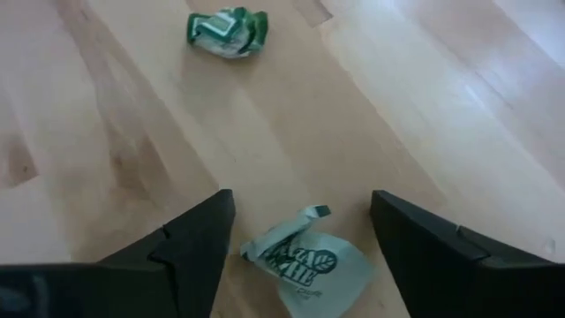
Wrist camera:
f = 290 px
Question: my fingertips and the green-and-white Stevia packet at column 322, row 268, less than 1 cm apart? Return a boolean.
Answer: False

